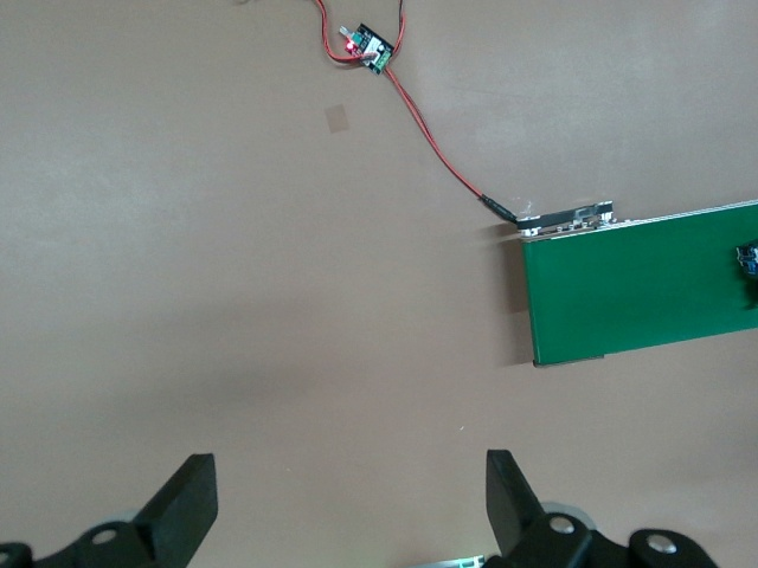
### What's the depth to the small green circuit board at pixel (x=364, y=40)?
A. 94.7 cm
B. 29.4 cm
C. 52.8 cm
C

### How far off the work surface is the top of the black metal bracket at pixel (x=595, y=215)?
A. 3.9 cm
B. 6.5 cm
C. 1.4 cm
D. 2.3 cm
B

